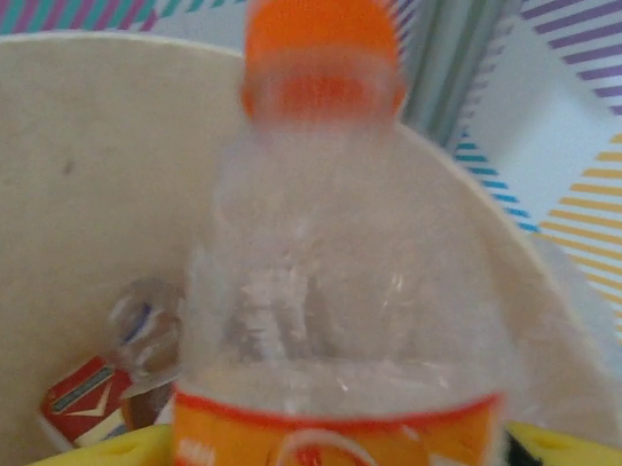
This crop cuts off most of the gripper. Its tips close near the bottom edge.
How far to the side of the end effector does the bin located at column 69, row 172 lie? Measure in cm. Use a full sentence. The lateral offset of the bin located at column 69, row 172 from the gripper fingertips is 10.6 centimetres left.
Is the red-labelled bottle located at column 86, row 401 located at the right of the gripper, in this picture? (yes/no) No
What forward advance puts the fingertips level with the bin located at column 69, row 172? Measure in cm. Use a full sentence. The along-axis distance from the fingertips to the bin located at column 69, row 172 works out to 11.2 centimetres.
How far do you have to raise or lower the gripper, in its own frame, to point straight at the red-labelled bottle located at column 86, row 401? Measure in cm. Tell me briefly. It's 10.4 centimetres down in the gripper's frame.
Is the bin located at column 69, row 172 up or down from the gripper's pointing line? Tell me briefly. It's up.
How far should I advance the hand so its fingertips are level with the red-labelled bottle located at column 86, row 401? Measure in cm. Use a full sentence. The approach-axis offset between the TCP and the red-labelled bottle located at column 86, row 401 is 12.9 centimetres.
